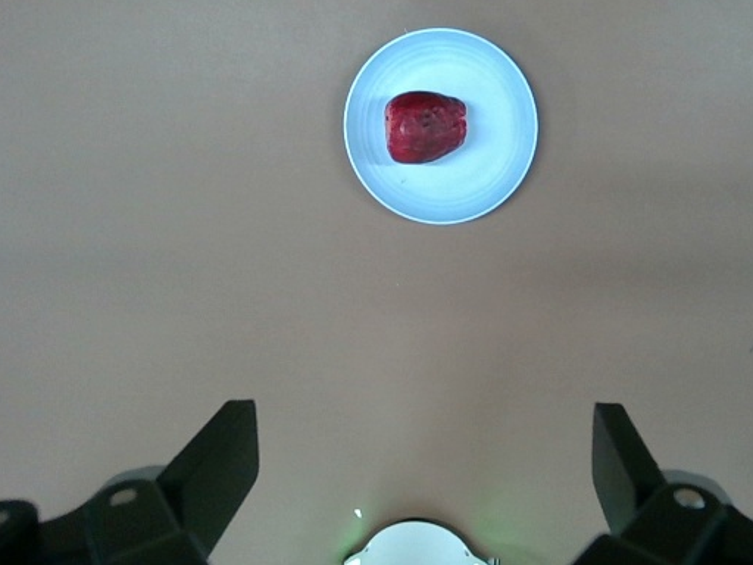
Determine the lateral and vertical displacement of the end effector required to align it with the dark red apple at (424, 122) in the gripper's own frame.
Options: 2.5 cm left, then 12.2 cm up | 2.5 cm left, then 12.2 cm down | 2.5 cm right, then 12.2 cm up | 2.5 cm right, then 12.2 cm down
=> 2.5 cm left, then 12.2 cm up
How far forward is the dark red apple at (424, 122), measured from the fingertips along where the gripper points?
Options: 38.9 cm | 73.4 cm
=> 38.9 cm
